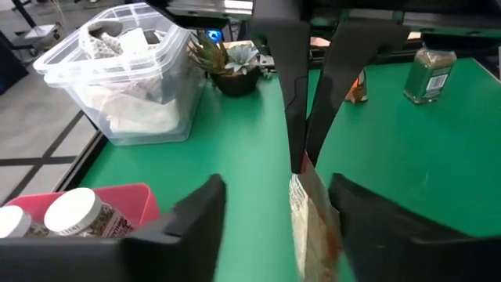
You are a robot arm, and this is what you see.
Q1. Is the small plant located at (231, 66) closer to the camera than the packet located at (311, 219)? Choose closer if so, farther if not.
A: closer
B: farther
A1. B: farther

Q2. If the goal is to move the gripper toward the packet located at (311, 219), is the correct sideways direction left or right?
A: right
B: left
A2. A: right

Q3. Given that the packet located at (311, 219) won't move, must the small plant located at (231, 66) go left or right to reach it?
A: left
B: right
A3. B: right

